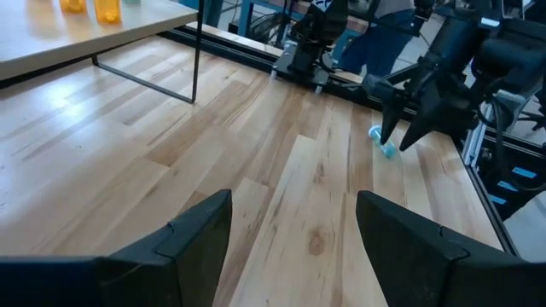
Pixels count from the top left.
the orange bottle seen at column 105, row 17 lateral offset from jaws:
left 18.3 cm
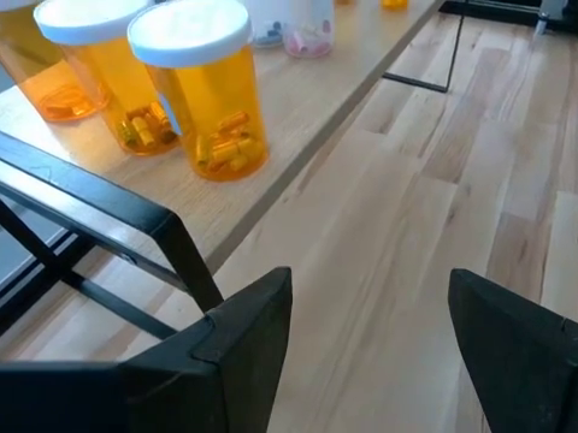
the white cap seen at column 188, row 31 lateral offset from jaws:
left 6.5 cm
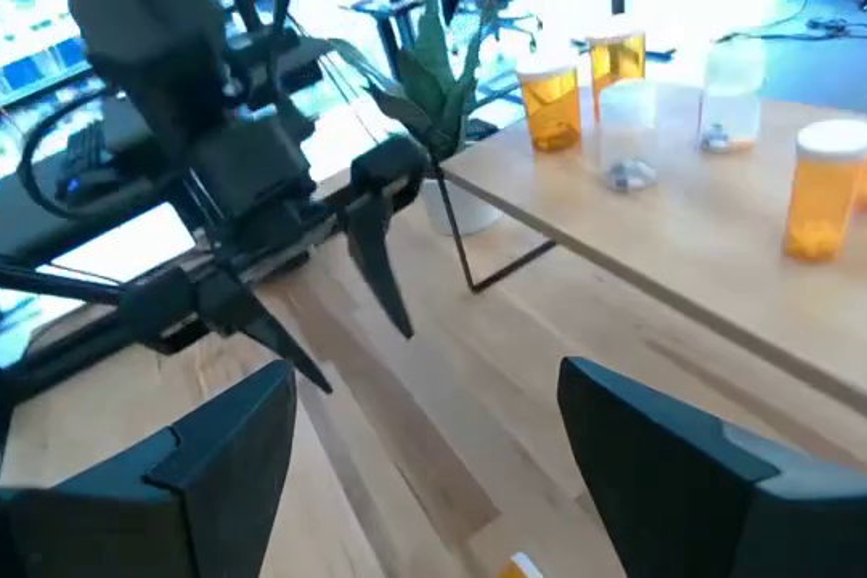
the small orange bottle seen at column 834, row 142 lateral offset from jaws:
right 17.9 cm
